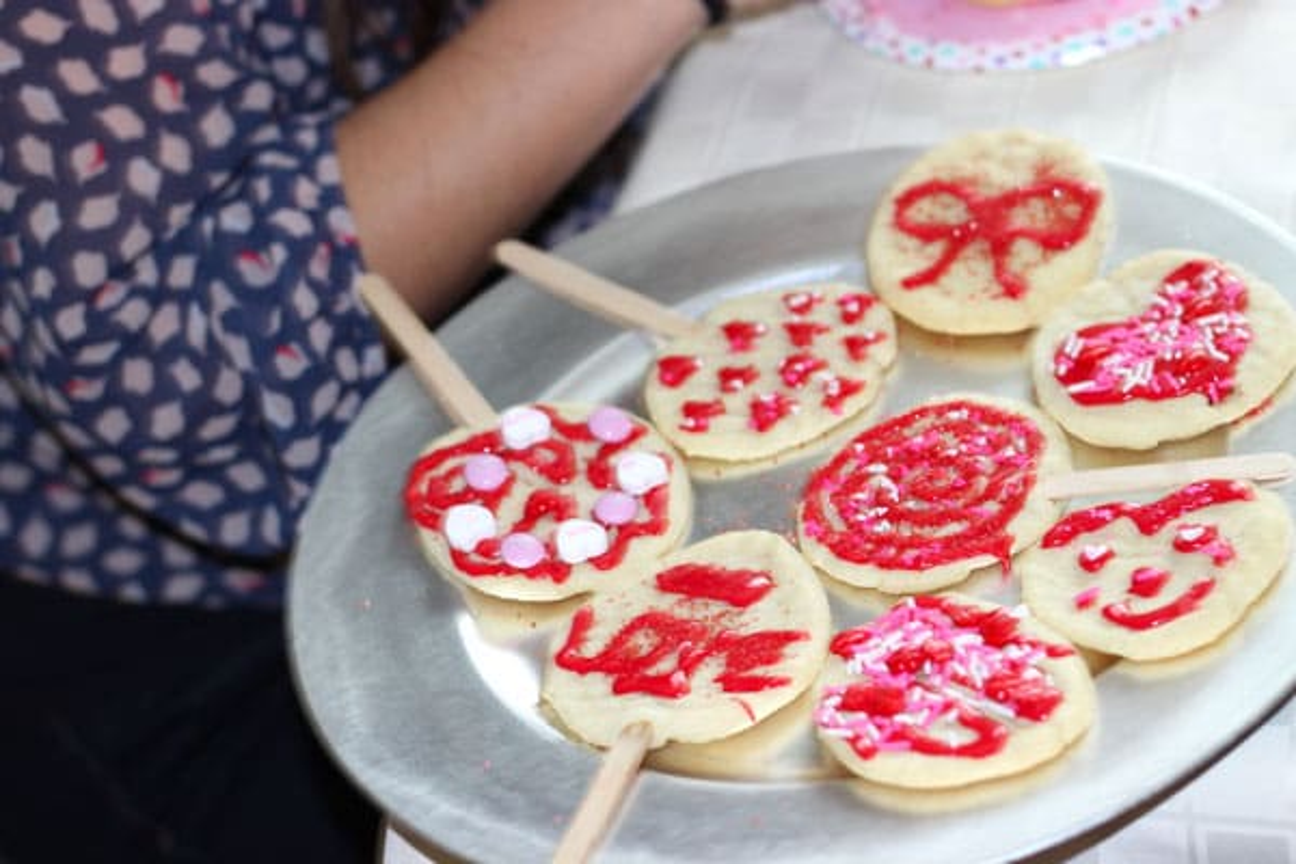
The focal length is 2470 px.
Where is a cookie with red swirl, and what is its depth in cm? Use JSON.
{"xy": [932, 493], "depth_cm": 66.4}
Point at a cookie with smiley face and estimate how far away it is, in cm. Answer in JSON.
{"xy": [1158, 569], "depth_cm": 61.5}
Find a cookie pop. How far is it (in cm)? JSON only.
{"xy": [744, 359], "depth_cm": 72.2}
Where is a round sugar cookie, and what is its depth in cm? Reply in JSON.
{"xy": [547, 500], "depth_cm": 69.4}
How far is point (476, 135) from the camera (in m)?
0.795
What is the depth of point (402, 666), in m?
0.658
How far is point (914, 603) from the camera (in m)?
0.627
